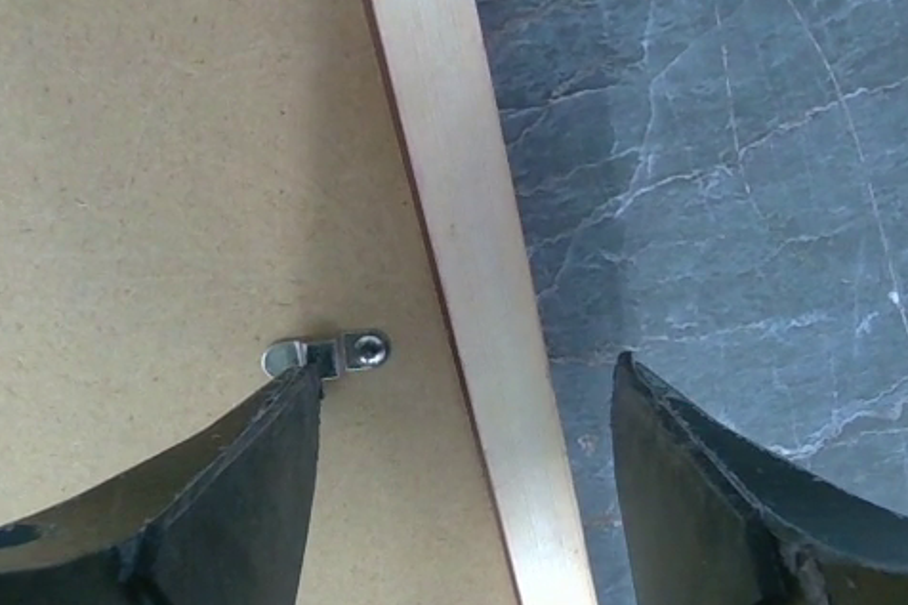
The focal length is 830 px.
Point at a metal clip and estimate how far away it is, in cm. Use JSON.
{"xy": [350, 352], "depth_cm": 16.2}
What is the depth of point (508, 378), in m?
0.169
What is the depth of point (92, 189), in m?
0.142
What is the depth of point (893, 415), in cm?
18.7
